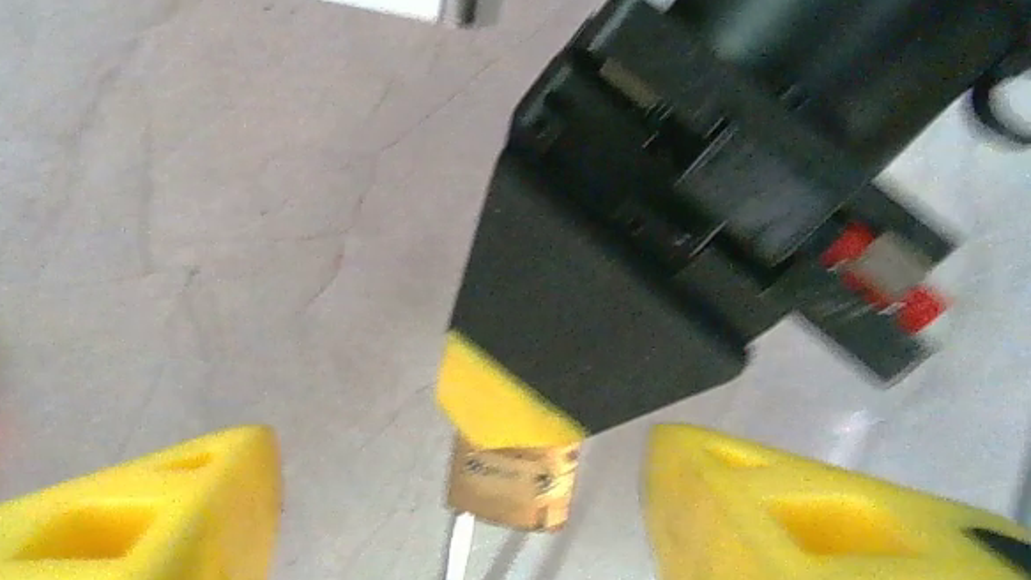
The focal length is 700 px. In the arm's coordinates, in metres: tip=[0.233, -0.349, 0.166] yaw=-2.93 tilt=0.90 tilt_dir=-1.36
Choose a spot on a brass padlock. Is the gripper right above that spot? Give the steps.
Brass padlock: at (513, 481)
Spot straight below the gripper: (460, 492)
Error right in the picture: about 0.013 m
Error up in the picture: about 0.001 m
Picture right, in the arm's axes = (cos(yaw), sin(yaw)) = (cos(-2.93), sin(-2.93)) = (-0.978, -0.210)
Picture up, in the arm's axes = (-sin(yaw), cos(yaw)) = (0.210, -0.978)
Move = error right * picture right + error up * picture up = 0.013 * (-0.978, -0.210) + 0.001 * (0.210, -0.978) = (-0.013, -0.004) m
New position = tip + move = (0.233, -0.349) + (-0.013, -0.004) = (0.220, -0.353) m
Length of the move = sqrt((-0.013)^2 + (-0.004)^2) = 0.014 m
Lined up (within 0.02 m)? 0.014 < 0.02, so yes
